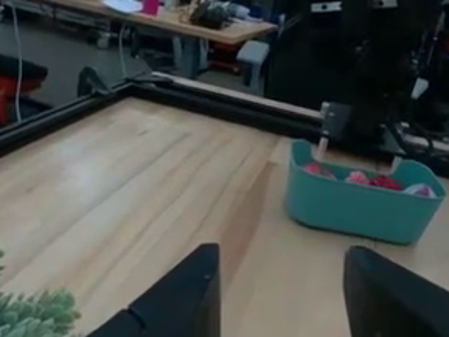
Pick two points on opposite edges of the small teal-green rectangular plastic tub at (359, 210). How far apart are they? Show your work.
Physical span ≈ 14.7 cm
Edge pixels: (288, 180), (439, 208)
Apparent span = √((439 - 288)² + (208 - 180)²) = 154 px
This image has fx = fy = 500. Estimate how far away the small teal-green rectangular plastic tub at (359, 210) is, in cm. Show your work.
Depth = focal length · physical span / apparent span = 500 · 14.7 / 154 = 47.7 cm
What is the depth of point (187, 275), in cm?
8.9
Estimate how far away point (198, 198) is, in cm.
51.9
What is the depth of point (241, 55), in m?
1.911
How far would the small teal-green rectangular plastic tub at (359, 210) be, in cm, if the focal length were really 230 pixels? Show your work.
Depth = focal length · physical span / apparent span = 230 · 14.7 / 154 = 22.0 cm
